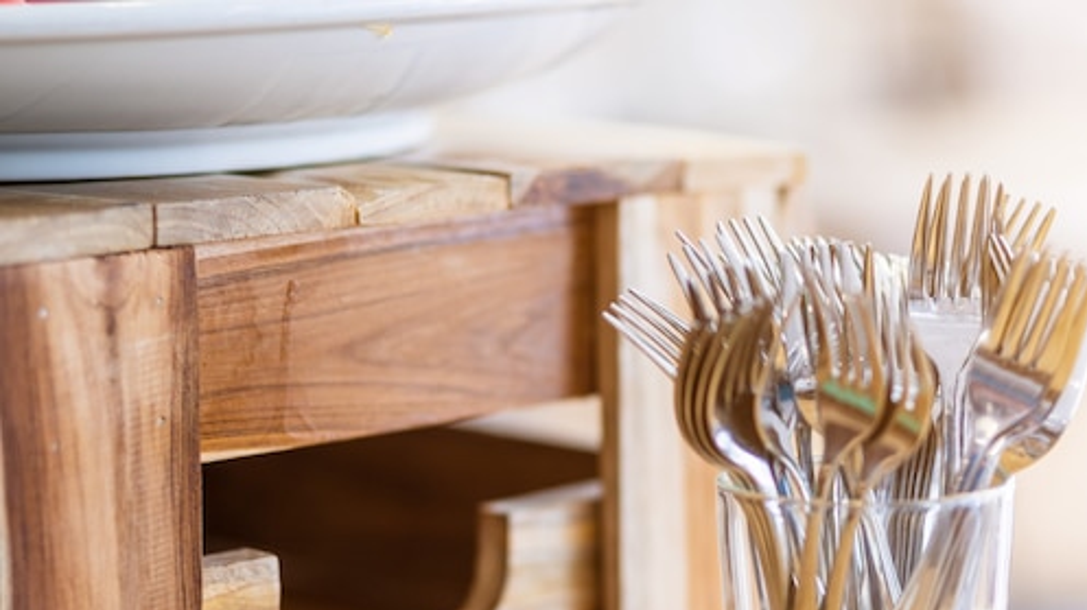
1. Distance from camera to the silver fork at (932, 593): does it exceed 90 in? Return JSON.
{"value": false}
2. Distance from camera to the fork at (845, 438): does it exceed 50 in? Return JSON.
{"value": false}
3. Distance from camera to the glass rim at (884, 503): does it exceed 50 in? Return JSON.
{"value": false}
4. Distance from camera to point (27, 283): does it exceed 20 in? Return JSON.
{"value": true}
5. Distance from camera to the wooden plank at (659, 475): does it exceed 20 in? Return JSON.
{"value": true}
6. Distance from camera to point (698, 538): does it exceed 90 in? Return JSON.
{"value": false}
